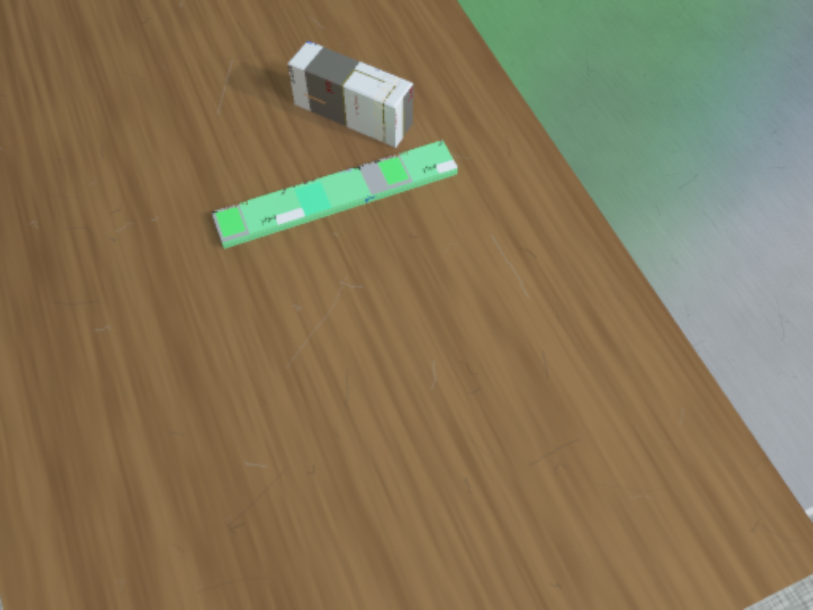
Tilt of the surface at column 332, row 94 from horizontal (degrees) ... 90 degrees
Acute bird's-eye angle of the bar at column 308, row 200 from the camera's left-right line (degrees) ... 22 degrees
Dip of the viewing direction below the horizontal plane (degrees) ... 61 degrees
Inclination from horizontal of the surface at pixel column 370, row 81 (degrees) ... 0 degrees
